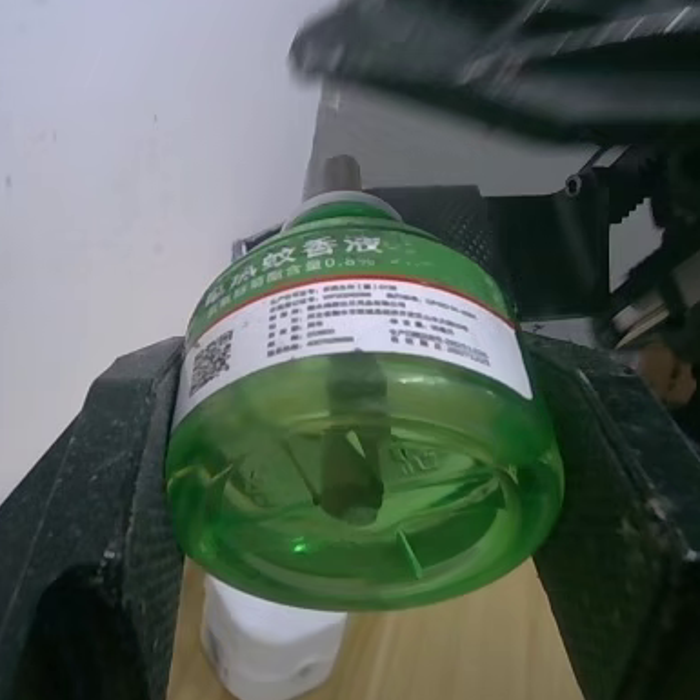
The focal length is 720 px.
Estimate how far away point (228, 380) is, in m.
0.07
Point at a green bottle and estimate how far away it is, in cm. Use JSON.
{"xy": [364, 459], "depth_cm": 7.0}
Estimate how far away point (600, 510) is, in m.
0.07
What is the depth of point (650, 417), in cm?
6.9
